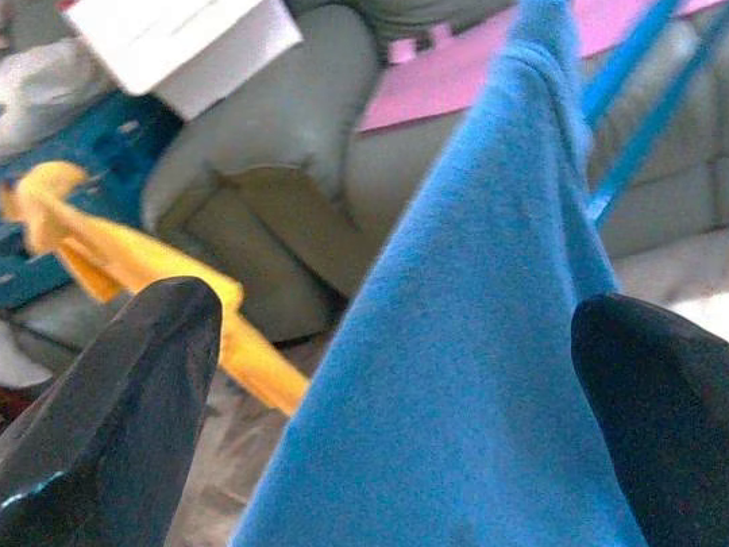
What's the depth to the point at 675,228?
A. 170.0 centimeters B. 93.3 centimeters
B
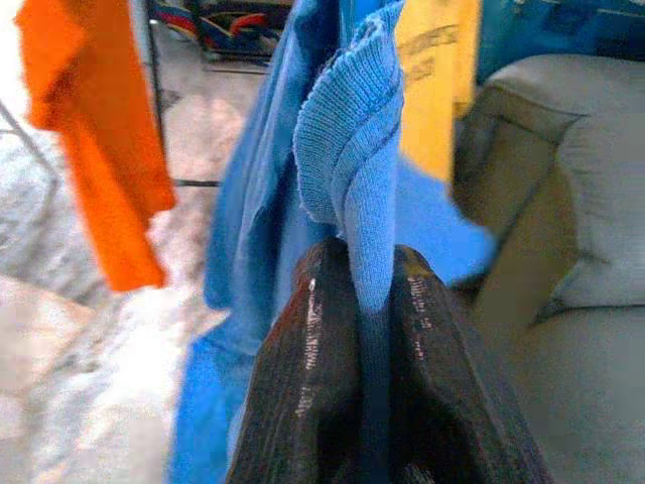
What's the depth to the point at 373,40?
A. 3.3 centimeters B. 6.4 centimeters
B
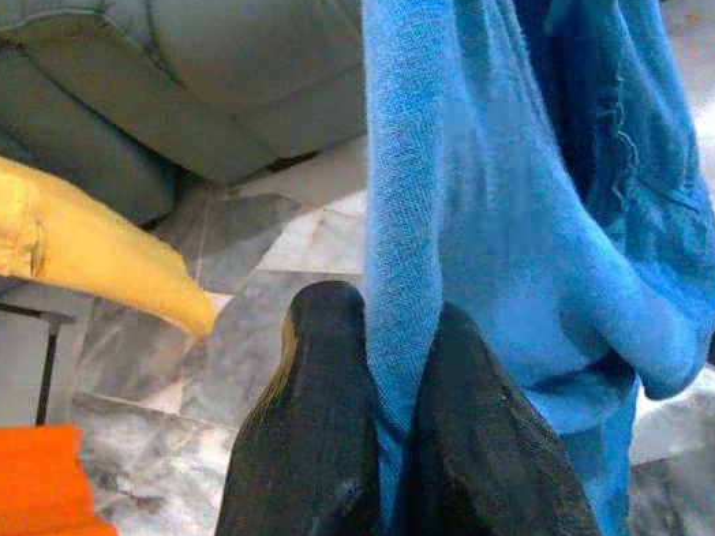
What's the depth to the point at 595,353?
A. 24.9 centimeters B. 42.9 centimeters C. 73.8 centimeters D. 14.5 centimeters
D
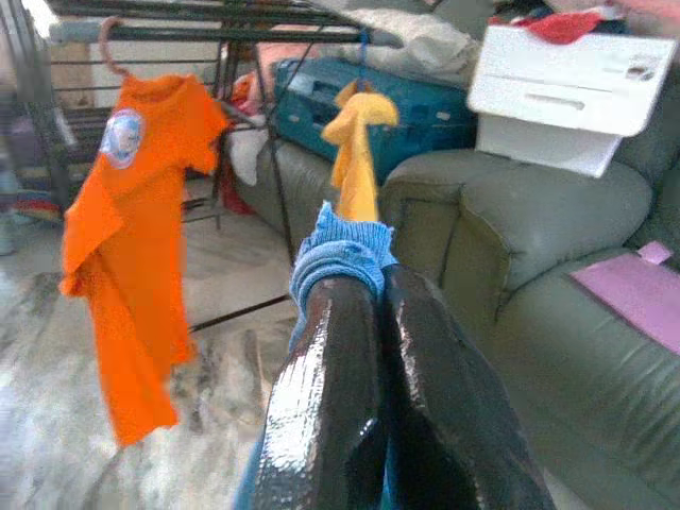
What's the depth to the point at 610,388?
A. 70.0 centimeters B. 129.4 centimeters C. 239.3 centimeters D. 37.9 centimeters
A
